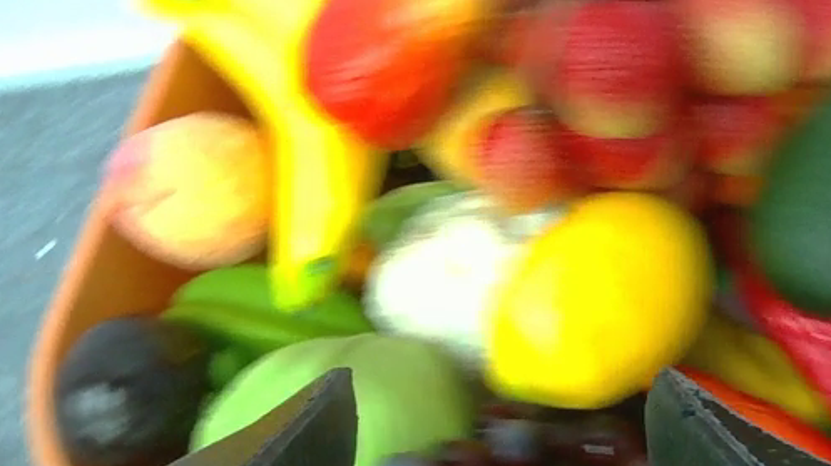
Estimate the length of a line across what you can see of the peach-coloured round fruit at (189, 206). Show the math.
Real size ≈ 6.3 cm
Endpoints: (189, 116), (189, 268)
Apparent size = 268 - 116 = 152 px
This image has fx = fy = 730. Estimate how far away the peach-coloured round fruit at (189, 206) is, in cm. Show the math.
Distance from the camera = focal length × real size / apparent size = 730 × 6.3 / 152 = 30.3 cm
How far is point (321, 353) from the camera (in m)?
0.252
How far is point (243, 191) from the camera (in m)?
0.295
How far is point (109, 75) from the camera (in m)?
0.572
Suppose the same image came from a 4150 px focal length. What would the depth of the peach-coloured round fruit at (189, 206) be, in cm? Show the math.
Distance from the camera = focal length × real size / apparent size = 4150 × 6.3 / 152 = 172.0 cm
